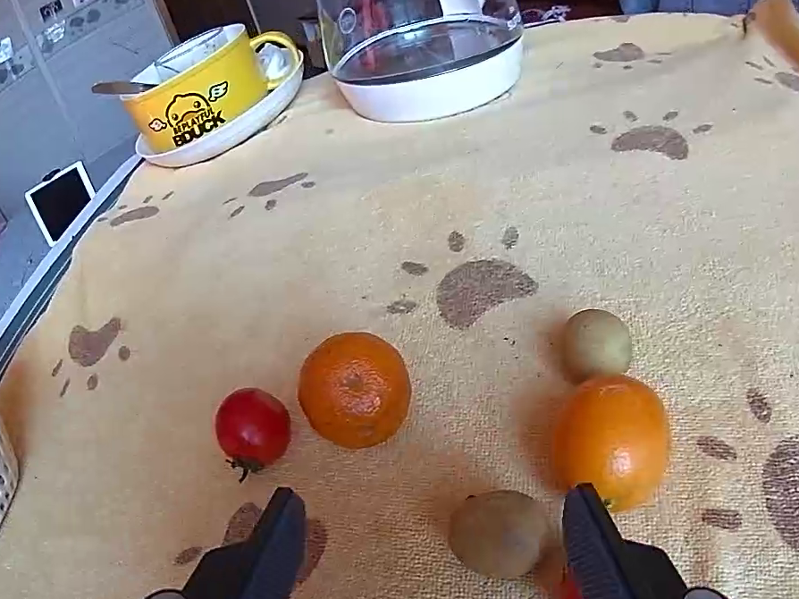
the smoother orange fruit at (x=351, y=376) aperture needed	3.9 centimetres.
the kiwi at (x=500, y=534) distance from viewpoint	14.6 centimetres.
